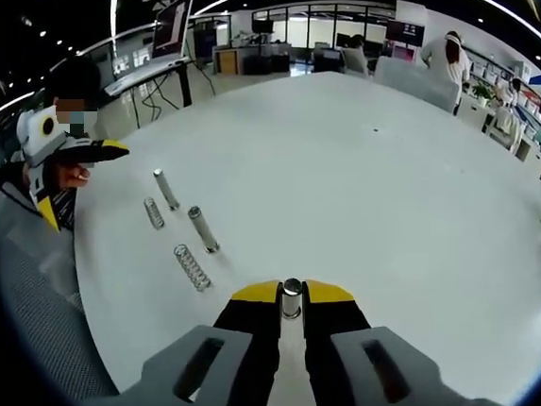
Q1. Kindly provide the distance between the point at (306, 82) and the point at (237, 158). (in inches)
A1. 22.6 in

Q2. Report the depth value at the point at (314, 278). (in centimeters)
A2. 16.9 cm

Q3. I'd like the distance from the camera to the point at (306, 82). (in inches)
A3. 26.5 in

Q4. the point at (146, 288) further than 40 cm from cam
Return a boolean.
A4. false

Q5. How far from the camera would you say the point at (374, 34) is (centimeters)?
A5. 274.6 cm

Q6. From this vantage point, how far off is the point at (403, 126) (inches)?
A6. 15.7 in

